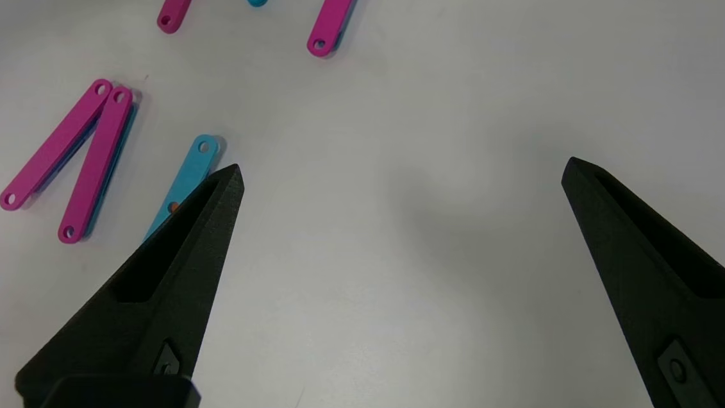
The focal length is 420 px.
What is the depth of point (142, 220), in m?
0.321
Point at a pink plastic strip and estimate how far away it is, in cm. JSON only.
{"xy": [84, 113], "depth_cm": 33.5}
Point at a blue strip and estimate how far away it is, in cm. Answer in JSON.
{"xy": [198, 161], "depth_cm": 31.0}
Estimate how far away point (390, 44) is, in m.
0.320
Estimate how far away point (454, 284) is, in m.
0.276
